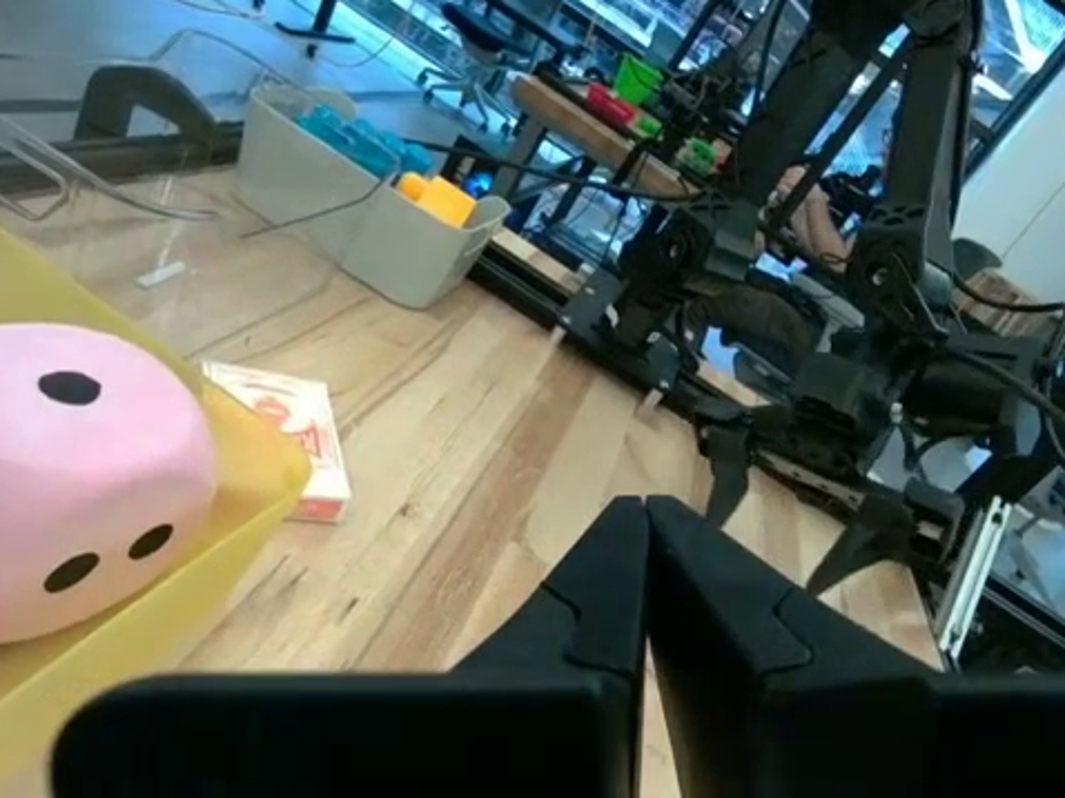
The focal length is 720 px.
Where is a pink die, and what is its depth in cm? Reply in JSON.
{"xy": [43, 455], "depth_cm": 21.0}
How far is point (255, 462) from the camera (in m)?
0.28
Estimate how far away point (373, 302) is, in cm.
55.1
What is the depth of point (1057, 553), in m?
3.28
